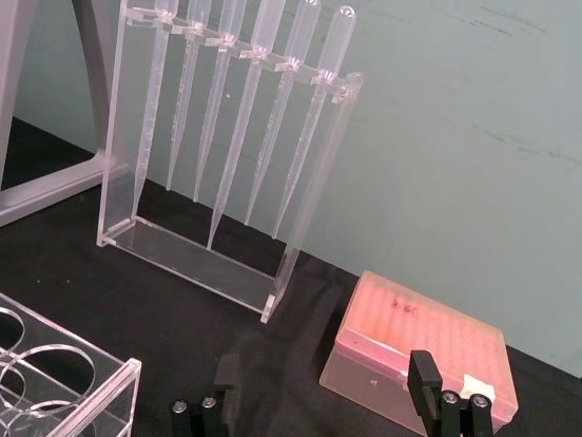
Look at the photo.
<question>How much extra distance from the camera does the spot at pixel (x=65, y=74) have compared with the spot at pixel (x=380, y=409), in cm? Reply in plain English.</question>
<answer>The gap is 53.3 centimetres.</answer>
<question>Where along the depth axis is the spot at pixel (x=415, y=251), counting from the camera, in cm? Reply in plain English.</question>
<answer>Depth: 71.9 centimetres.</answer>
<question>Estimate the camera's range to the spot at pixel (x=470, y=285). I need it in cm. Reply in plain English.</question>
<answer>I'd estimate 71.6 centimetres.</answer>
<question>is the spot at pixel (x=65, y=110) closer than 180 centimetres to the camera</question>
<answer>Yep</answer>
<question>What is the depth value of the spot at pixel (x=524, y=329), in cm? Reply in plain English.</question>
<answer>Looks like 72.1 centimetres.</answer>
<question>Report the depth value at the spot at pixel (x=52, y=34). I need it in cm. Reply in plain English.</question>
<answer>78.6 centimetres, roughly.</answer>
